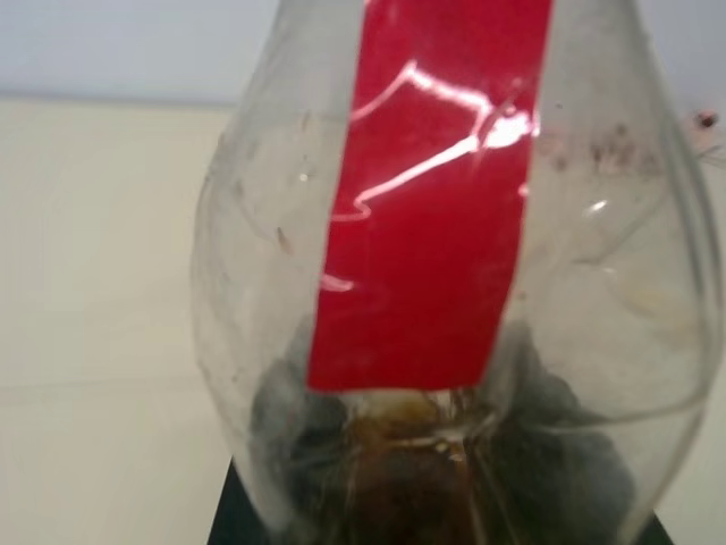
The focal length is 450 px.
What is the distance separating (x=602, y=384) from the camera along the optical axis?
6.52 inches

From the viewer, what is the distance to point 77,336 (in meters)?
0.205
